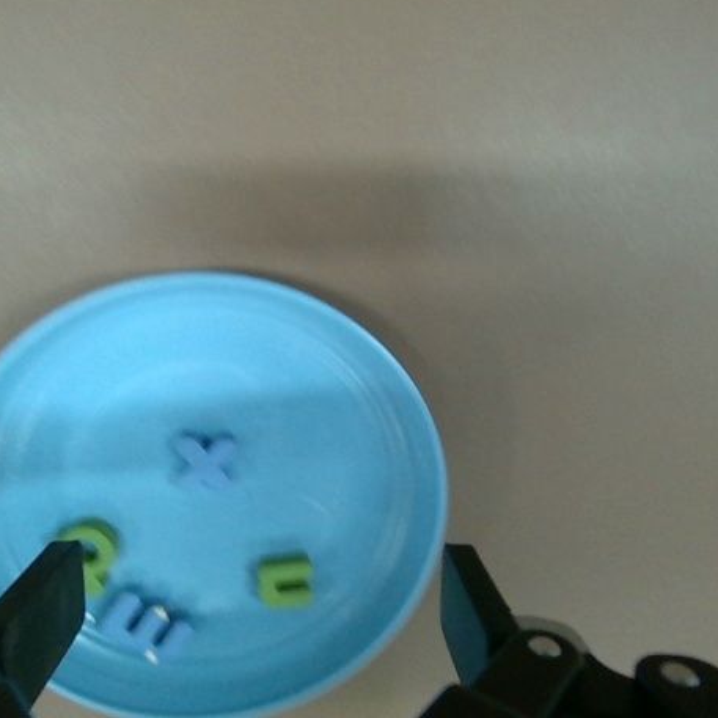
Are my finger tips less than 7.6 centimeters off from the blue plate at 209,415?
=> no
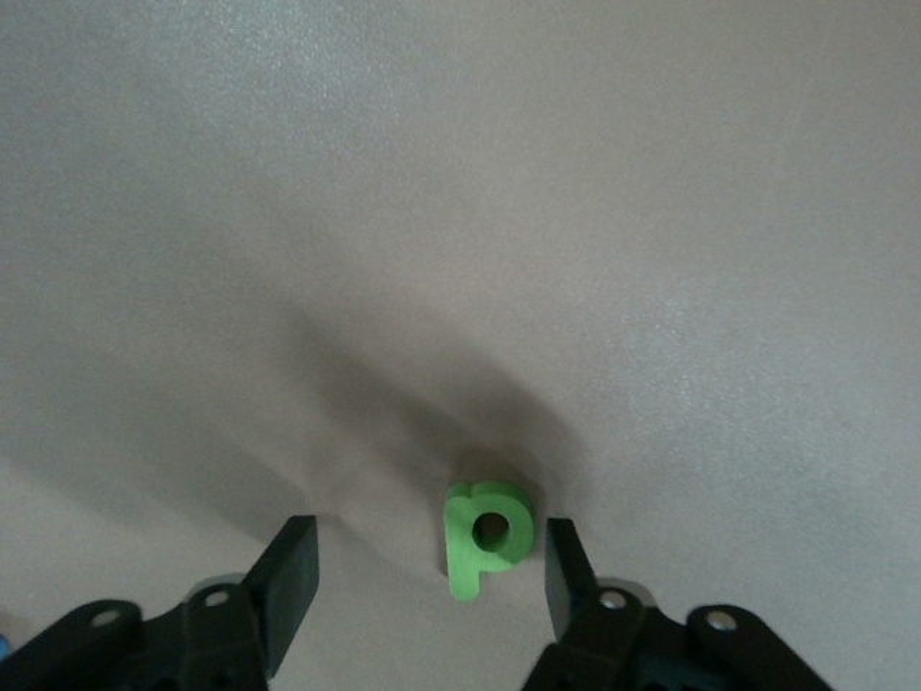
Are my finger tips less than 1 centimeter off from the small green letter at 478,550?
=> no
